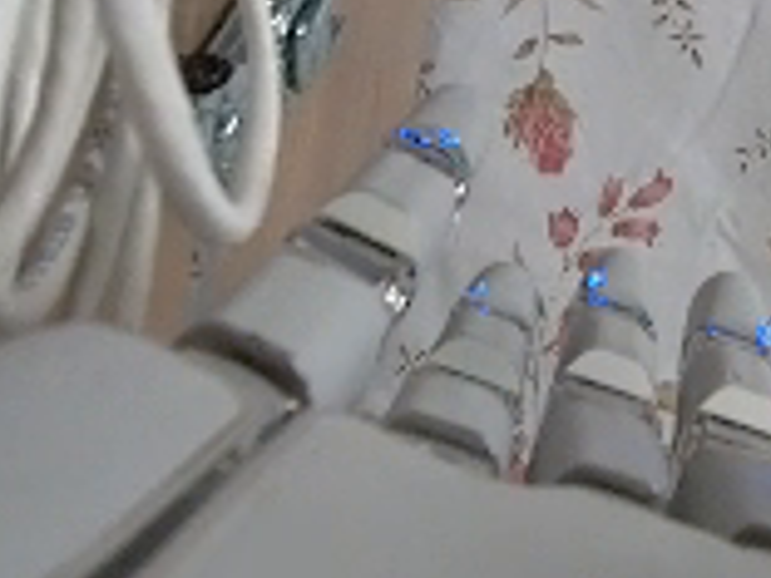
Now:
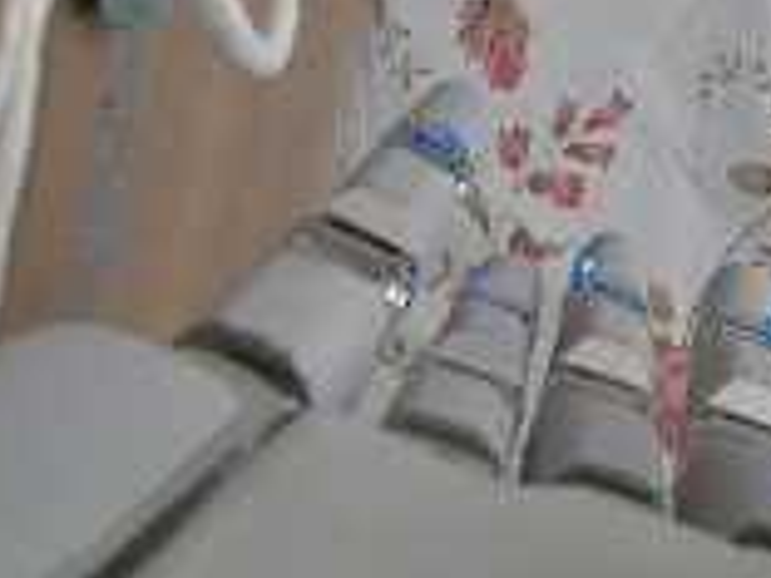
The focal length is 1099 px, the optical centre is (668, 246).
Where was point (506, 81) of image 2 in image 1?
[552, 166]
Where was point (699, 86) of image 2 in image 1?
[737, 160]
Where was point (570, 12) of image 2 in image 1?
[611, 96]
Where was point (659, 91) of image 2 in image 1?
[699, 167]
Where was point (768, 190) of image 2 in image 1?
out of view
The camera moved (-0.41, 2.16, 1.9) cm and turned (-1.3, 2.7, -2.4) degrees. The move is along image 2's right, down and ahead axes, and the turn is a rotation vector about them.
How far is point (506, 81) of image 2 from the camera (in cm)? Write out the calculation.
Match in image 1: (552, 166)
Lens distortion: small, but non-square pixels can throw off triangulation
Estimated depth: about 54.0 cm
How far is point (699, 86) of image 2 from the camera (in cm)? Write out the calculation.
Match in image 1: (737, 160)
Lens distortion: small, but non-square pixels can throw off triangulation
Estimated depth: about 55.0 cm
